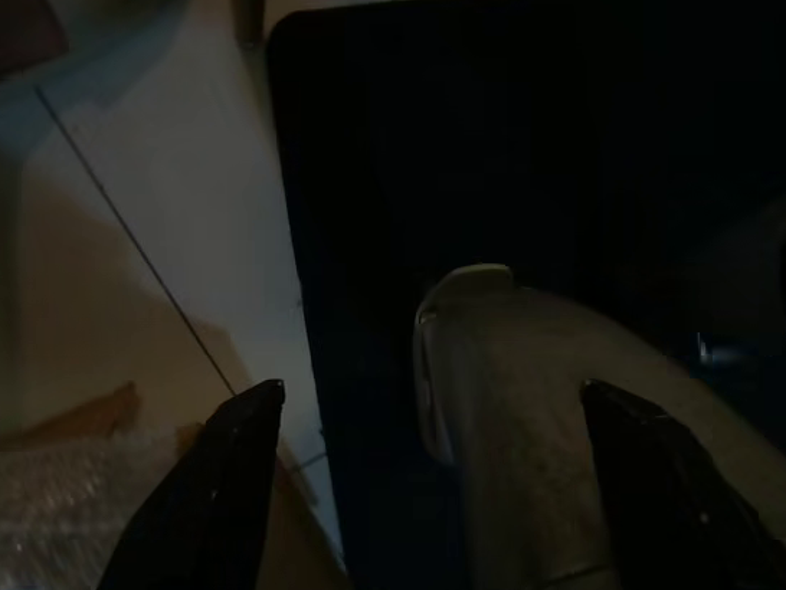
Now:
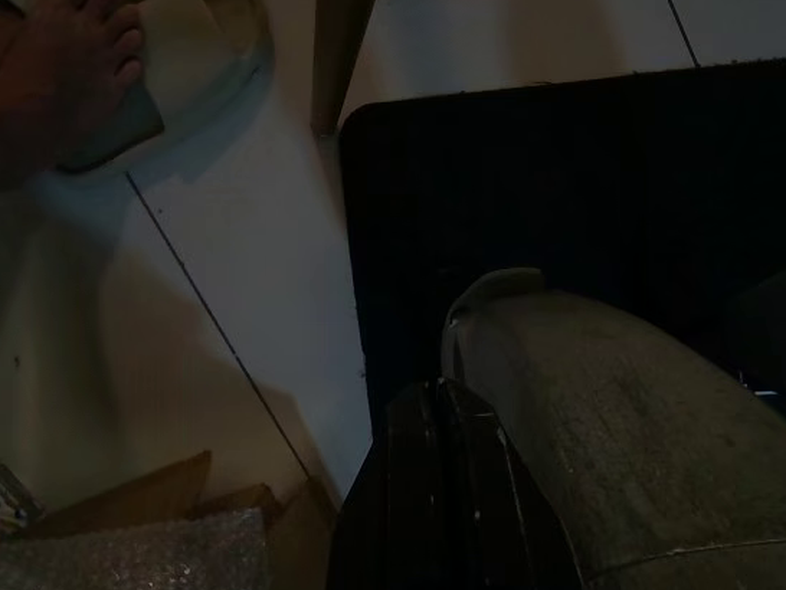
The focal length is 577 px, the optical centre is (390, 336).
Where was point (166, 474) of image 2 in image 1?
[89, 410]
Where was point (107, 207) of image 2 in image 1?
[14, 128]
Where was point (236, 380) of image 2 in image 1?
[166, 314]
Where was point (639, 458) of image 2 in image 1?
moved
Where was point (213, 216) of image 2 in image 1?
[133, 139]
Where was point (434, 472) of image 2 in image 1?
on the gripper
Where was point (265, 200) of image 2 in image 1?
[189, 121]
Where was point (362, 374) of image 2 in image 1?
[300, 305]
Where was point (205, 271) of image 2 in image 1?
[127, 198]
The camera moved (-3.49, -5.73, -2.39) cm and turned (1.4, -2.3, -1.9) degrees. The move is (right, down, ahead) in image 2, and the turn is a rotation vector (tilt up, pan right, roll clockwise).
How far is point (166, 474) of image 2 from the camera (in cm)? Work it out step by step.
Match in image 1: (89, 410)
Lens distortion: small
Corrected for the turn = (89, 410) rotated by (-1.4, 2.3, 1.9) degrees = (115, 413)
Shift in y = 413 − 474 = -61 px
Pixels from centre = 413 − 336 = 77 px
Depth = (focal length × move down − pixels from centre × move ahead) ÷ shift = (577 × (-5.73) − 77 × (-2.39)) ÷ (-61) = (-3306.21 − (-184.03)) ÷ (-61) = -3122.18 ÷ (-61) = 51.2 cm
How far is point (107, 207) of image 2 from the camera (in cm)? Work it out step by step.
Match in image 1: (14, 128)
Lens distortion: too large to triangulate
Depth by eye ≈ 52.4 cm
